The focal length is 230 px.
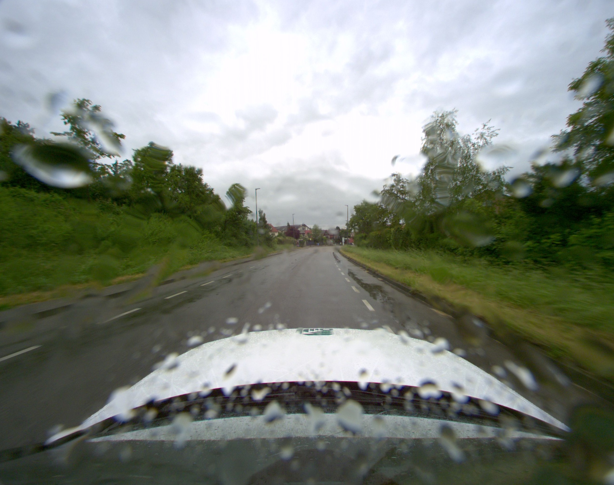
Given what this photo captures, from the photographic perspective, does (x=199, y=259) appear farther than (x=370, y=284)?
Yes

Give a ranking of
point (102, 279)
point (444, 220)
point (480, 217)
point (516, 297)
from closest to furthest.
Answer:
point (516, 297) → point (102, 279) → point (480, 217) → point (444, 220)

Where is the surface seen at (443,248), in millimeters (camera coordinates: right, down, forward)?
(7515, 413, 13080)

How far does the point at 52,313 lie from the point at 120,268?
5492 millimetres

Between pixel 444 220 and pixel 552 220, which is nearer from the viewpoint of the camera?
pixel 552 220

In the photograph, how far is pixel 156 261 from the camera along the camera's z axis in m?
11.3

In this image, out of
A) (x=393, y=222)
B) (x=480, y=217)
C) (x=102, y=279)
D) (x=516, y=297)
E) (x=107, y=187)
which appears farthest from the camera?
(x=393, y=222)

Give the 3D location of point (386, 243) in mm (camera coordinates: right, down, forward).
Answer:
(8847, 221, 27068)

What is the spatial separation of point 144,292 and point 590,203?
541 inches

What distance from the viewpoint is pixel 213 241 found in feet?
74.3

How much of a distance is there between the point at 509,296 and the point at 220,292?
7.13m

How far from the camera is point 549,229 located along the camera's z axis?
7.30 metres

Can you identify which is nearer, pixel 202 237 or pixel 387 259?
pixel 387 259

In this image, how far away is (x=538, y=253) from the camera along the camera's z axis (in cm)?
742

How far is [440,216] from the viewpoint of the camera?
16.1 meters

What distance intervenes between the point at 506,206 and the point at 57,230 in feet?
57.6

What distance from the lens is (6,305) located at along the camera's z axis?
5259mm

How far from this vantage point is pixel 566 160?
748cm

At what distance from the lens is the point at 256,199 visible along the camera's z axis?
2877cm

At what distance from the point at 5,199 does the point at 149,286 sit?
867 cm

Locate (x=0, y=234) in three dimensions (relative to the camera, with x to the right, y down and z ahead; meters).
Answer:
(-10.87, -0.23, 8.02)

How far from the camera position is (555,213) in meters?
7.17

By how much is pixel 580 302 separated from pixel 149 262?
14771 mm
